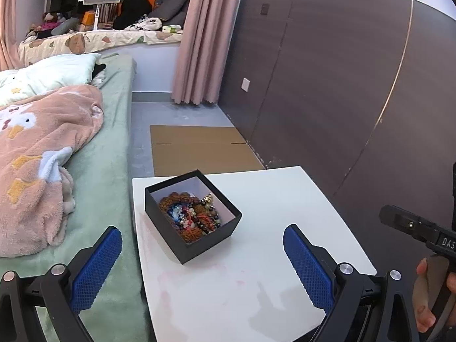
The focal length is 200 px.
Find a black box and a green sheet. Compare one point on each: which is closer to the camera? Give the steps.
Black box: pixel (196, 184), depth ≈ 36.9 cm
Green sheet: pixel (118, 319), depth ≈ 19.4 cm
Compare the depths: 19.4 < 36.9
Closer: green sheet
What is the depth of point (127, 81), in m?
0.88
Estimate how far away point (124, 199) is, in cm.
36.1
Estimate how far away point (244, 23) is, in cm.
131.3
